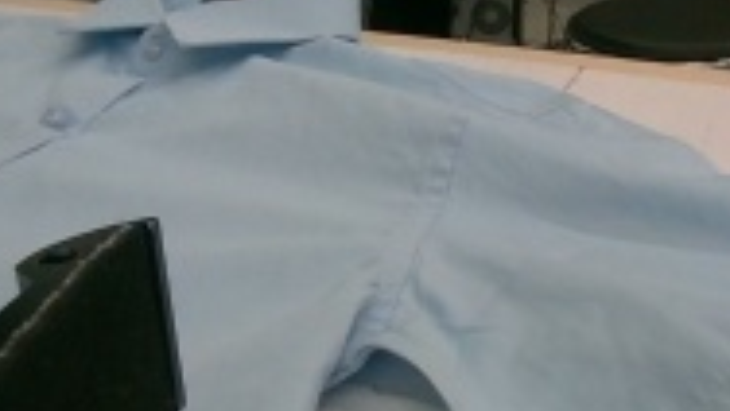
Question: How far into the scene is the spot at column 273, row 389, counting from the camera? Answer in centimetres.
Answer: 20.3 cm, roughly.

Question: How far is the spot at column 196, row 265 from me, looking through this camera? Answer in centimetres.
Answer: The camera is 27.4 cm from the spot at column 196, row 265.

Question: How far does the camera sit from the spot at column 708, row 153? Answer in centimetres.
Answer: 33.0 cm from the camera.

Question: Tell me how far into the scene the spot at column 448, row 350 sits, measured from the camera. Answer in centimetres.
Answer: Around 23.3 cm.

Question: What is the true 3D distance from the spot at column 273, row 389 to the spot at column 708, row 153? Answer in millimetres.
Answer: Looks like 216 mm.

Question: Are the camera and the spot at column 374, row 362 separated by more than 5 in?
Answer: Yes

